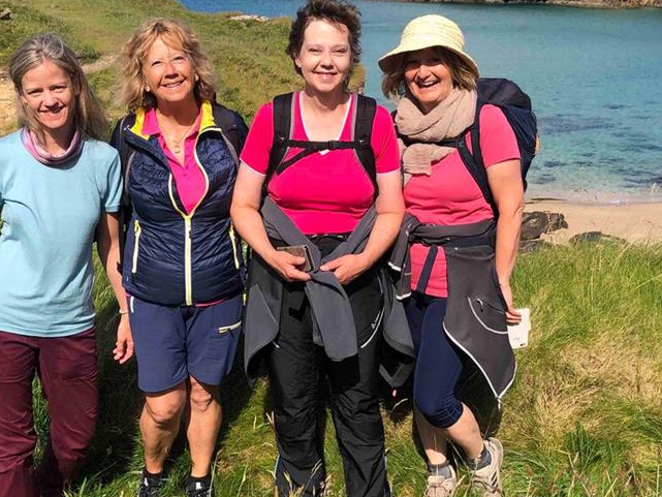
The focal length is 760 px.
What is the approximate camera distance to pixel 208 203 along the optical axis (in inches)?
133

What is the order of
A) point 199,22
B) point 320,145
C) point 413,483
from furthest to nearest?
point 199,22 > point 413,483 > point 320,145

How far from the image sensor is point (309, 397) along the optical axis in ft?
11.8

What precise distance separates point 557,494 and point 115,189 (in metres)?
2.67

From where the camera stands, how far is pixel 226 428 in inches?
175

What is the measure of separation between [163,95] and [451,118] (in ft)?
4.10

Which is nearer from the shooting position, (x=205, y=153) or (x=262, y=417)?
(x=205, y=153)

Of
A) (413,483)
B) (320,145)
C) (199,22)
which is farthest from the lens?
(199,22)

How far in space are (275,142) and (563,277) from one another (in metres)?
3.29

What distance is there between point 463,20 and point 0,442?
68.3 meters

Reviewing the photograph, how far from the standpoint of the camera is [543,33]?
2201 inches

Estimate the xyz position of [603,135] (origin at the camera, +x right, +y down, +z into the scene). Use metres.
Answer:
(8.78, -3.60, 24.81)

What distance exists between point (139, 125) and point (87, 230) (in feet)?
1.72

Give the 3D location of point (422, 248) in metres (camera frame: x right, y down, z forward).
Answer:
(0.42, 0.00, 3.53)

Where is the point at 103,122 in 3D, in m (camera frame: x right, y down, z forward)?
(-1.01, -0.56, 3.46)

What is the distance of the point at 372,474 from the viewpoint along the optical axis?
364cm

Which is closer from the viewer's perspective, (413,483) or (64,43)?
(64,43)

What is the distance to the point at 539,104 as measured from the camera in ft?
95.8

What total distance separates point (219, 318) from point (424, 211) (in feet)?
3.50

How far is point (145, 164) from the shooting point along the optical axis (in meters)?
3.38

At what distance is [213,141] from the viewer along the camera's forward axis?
3.45 metres

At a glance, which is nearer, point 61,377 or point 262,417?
point 61,377

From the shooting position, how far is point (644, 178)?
20.1 m
